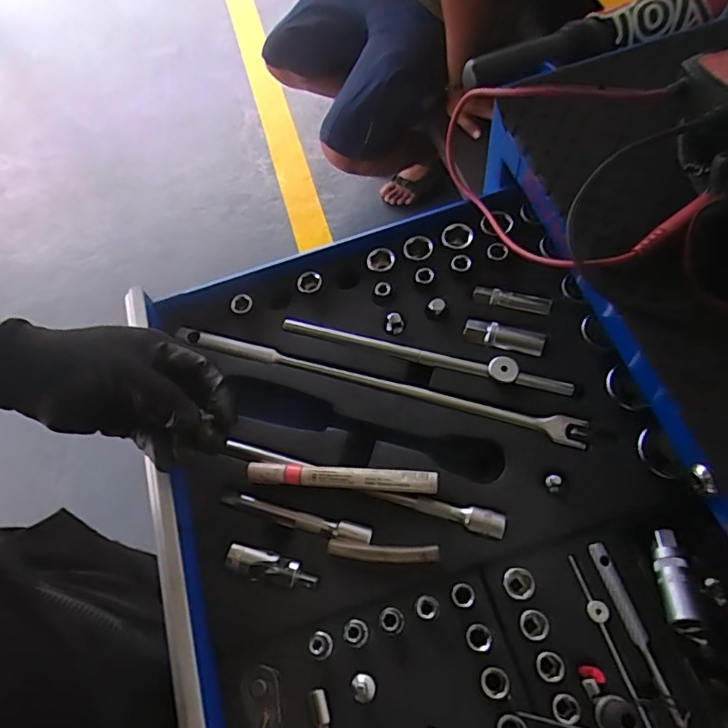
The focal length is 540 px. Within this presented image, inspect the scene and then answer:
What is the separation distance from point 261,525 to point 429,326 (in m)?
0.21

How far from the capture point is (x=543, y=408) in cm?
41.7

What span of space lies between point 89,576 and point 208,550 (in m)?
0.12

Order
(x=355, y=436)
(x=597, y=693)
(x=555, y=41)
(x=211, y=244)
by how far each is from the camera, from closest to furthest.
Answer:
1. (x=597, y=693)
2. (x=355, y=436)
3. (x=555, y=41)
4. (x=211, y=244)

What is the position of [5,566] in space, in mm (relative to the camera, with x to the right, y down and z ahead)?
(-257, 145, 388)

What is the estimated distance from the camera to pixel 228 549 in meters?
0.40

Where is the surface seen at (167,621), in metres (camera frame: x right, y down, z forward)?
(-0.129, 0.169, 0.355)

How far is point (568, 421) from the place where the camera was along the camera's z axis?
41.0 centimetres

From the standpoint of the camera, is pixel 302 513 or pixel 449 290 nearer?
pixel 302 513

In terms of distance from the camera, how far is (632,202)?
389 millimetres

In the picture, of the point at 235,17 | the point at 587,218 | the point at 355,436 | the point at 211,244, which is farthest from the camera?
the point at 235,17

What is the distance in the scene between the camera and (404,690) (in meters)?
0.35

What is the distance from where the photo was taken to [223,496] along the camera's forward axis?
1.375ft

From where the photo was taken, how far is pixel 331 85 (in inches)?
49.44

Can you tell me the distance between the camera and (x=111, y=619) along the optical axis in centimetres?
39.7

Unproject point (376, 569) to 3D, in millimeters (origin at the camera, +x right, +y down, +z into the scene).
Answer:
(9, 145, 381)

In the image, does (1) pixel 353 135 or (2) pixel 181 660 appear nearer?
(2) pixel 181 660

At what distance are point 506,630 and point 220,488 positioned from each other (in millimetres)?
229

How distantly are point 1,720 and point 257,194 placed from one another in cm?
148.3

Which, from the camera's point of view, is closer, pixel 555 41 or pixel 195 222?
pixel 555 41

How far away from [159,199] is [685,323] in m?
1.75

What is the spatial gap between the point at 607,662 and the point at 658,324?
0.715 ft

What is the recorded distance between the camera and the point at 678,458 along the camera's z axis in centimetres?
37.9
